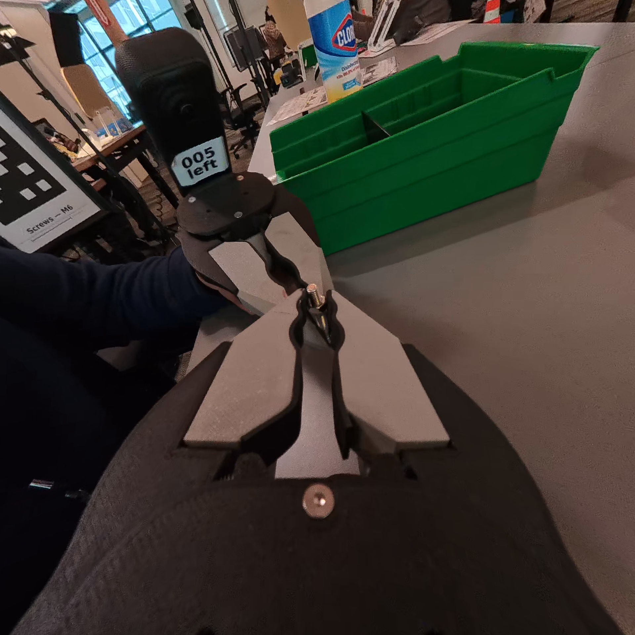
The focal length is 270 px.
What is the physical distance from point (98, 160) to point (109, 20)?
11.766ft

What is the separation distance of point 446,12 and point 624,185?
1705mm

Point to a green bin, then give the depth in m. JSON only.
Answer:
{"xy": [429, 165], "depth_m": 0.247}

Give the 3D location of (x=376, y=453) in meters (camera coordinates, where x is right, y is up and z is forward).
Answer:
(0.015, -0.034, 0.067)

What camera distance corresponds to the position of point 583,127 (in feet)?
1.04

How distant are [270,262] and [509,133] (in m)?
0.24

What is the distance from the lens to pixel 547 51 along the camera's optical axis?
237 millimetres

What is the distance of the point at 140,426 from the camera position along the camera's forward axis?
2.63 inches

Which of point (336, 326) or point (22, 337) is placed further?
point (22, 337)

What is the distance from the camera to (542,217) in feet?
0.82

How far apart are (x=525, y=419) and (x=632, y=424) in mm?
47

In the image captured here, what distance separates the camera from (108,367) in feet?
1.21

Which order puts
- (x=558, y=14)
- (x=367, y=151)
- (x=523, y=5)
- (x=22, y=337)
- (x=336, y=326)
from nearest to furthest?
(x=336, y=326) → (x=367, y=151) → (x=22, y=337) → (x=523, y=5) → (x=558, y=14)

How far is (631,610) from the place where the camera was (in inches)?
4.17

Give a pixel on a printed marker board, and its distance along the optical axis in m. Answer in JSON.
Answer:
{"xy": [31, 185], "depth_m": 0.610}

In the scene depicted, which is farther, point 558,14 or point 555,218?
point 558,14

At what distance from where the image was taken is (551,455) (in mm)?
143

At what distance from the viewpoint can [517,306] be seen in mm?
203

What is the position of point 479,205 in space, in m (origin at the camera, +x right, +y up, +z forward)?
(0.176, 0.122, 0.290)
